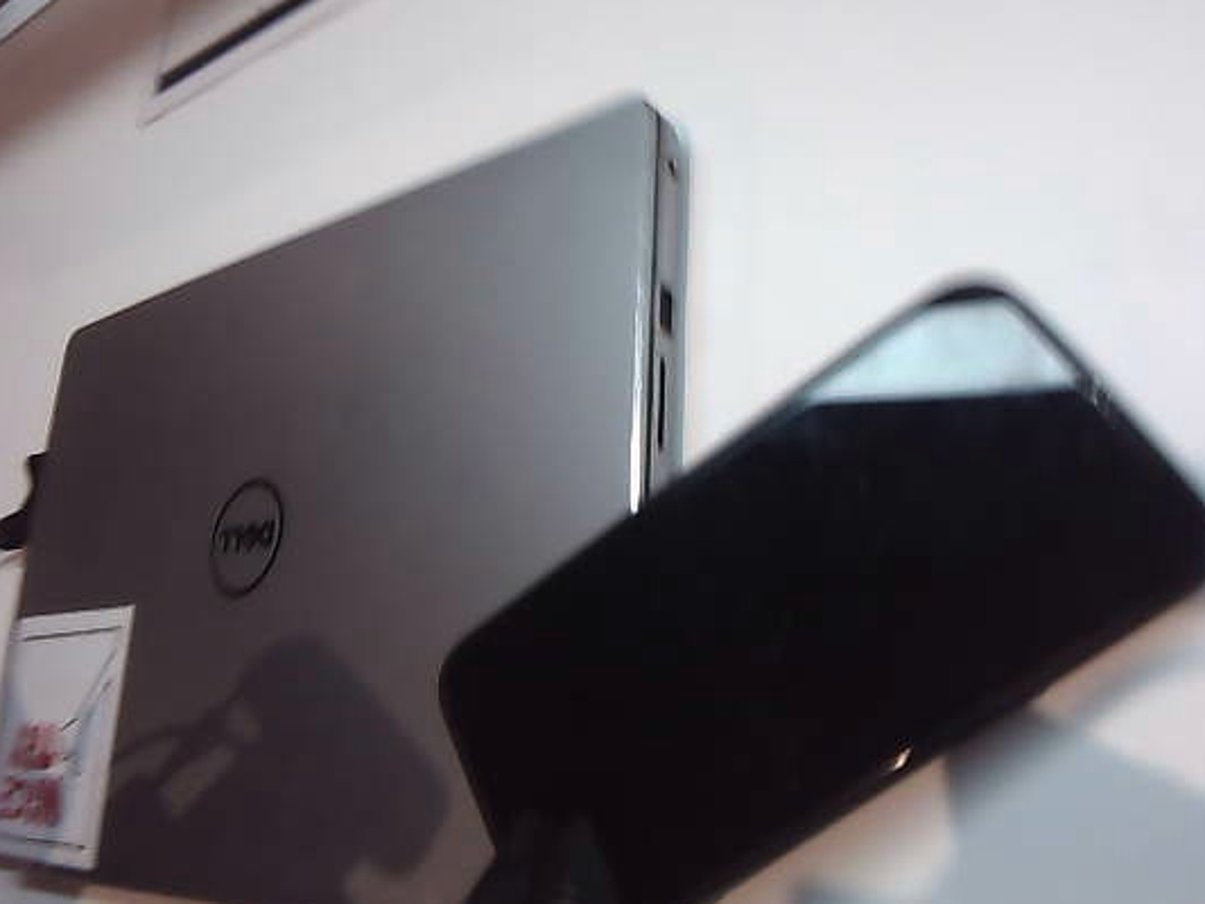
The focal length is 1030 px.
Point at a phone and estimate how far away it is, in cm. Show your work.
Position in the image: (946, 523)
Edges: (492, 828), (1118, 402)
Span in pixels = √((1118 − 492)² + (828 − 402)²) = 757 px
True span ≈ 16.2 cm
Distance from the camera = focal length × true span ÷ span in pixels = 1030 × 16.2 ÷ 757 = 22.0 cm
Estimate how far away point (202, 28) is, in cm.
52.4
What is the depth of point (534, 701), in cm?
23.9
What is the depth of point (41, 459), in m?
0.484
